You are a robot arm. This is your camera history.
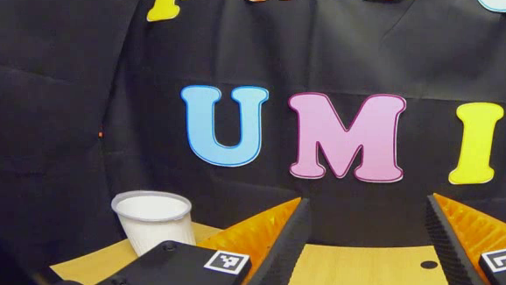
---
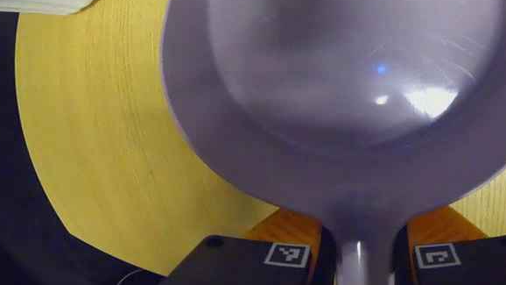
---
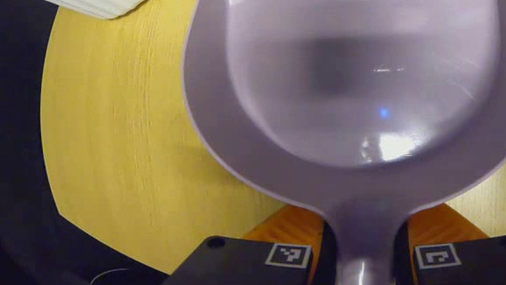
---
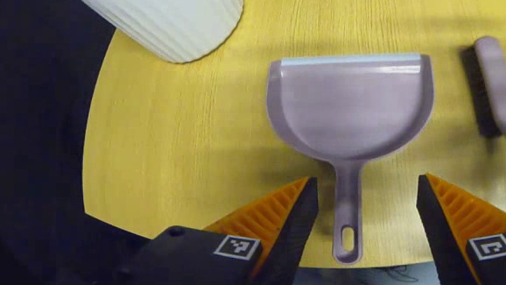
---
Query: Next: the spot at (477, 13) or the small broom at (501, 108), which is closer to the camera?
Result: the small broom at (501, 108)
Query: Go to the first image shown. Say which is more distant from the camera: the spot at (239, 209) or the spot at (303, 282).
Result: the spot at (239, 209)
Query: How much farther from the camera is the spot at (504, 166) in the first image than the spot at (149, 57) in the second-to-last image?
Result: 38.5 centimeters
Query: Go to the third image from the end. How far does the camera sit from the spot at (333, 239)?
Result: approx. 10.9 centimeters
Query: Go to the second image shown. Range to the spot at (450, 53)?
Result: approx. 11.4 centimeters
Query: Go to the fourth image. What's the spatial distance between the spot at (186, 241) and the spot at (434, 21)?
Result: approx. 37.1 centimeters
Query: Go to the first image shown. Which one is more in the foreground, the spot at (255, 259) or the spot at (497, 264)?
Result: the spot at (497, 264)
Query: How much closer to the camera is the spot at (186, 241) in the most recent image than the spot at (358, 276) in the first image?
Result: 62.7 centimeters
